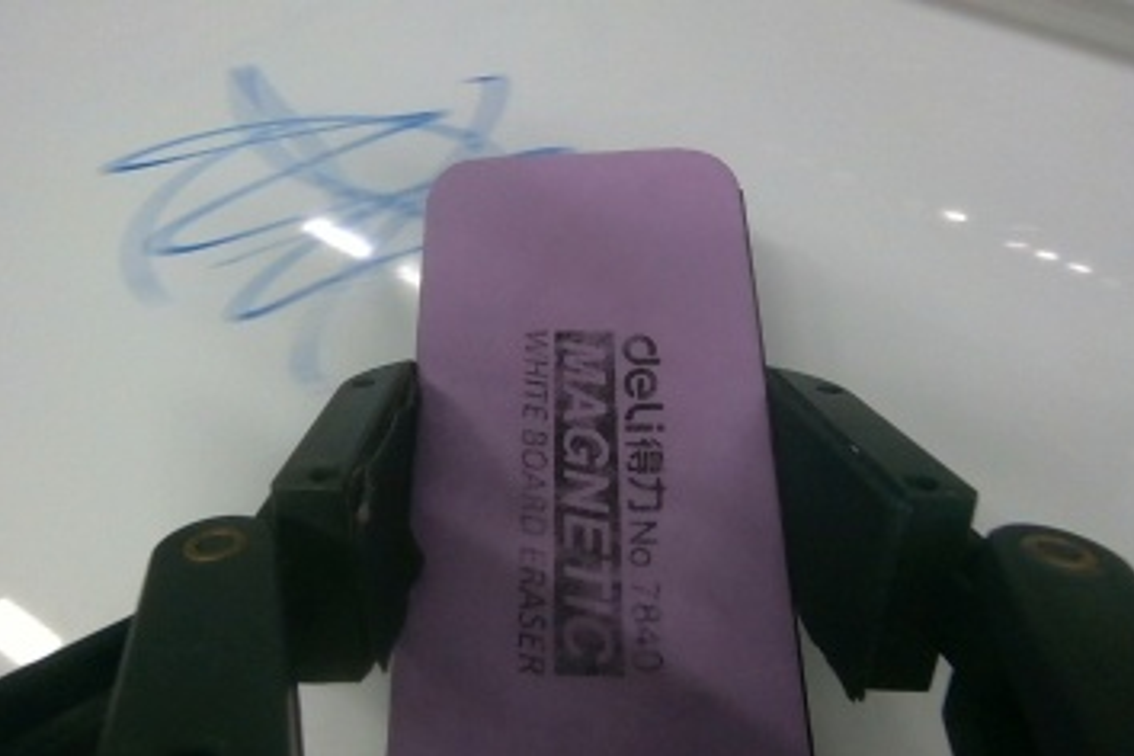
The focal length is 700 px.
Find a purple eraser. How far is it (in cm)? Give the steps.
Pixel: (597, 648)
Endpoints: (418, 459), (770, 459)
Size in the image = 770 - 418 = 352 px
Actual size ≈ 4.4 cm
Distance from the camera = focal length · actual size / size in the image = 700 · 4.4 / 352 = 8.8 cm
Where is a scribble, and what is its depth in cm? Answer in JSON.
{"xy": [277, 171], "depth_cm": 15.1}
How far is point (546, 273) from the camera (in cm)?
9.4
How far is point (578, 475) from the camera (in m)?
0.086
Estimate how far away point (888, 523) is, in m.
0.067
